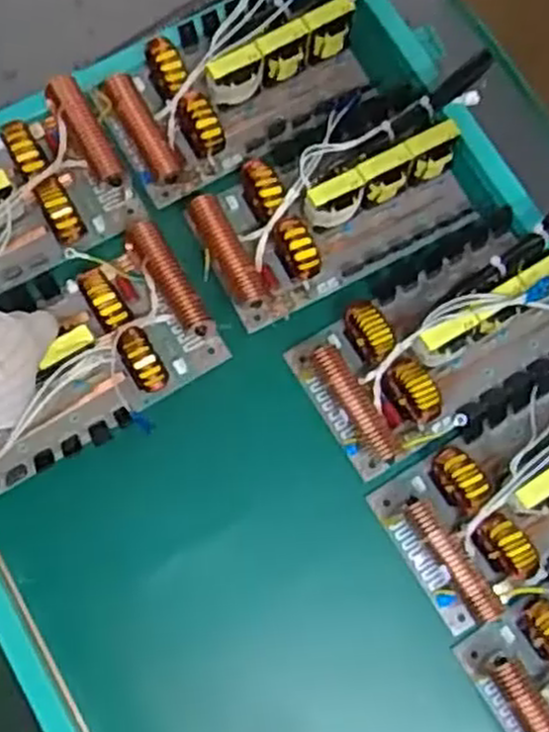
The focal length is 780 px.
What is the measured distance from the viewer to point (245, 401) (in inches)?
25.65

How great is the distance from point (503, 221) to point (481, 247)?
0.129 feet

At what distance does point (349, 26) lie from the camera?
69.0cm

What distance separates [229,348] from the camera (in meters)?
0.657

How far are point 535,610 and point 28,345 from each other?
1.349 ft

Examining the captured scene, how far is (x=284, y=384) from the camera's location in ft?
2.123

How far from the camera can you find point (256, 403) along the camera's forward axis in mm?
650

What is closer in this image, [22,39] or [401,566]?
[401,566]

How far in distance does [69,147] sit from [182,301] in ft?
0.575

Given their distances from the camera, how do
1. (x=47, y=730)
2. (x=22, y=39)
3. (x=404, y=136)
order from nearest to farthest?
(x=47, y=730)
(x=404, y=136)
(x=22, y=39)

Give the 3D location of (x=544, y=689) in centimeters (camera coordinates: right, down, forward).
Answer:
(19.8, 23.7, 57.2)

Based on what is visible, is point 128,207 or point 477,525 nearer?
point 477,525

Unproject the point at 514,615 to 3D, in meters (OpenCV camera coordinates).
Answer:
(0.187, 0.194, 0.607)

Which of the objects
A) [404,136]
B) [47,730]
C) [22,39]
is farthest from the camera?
[22,39]

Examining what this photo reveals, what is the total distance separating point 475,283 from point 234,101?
0.849 ft

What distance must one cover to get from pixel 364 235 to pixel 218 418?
201mm

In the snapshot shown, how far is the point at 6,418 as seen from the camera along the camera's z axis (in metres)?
0.526

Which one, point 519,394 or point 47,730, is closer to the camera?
point 47,730

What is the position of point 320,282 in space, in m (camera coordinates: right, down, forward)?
(0.039, -0.070, 0.655)

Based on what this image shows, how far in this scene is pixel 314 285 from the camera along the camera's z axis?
2.156 ft

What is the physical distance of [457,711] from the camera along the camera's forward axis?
0.600 m

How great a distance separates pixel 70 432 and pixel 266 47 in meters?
0.356

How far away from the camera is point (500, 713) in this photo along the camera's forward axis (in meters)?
0.584
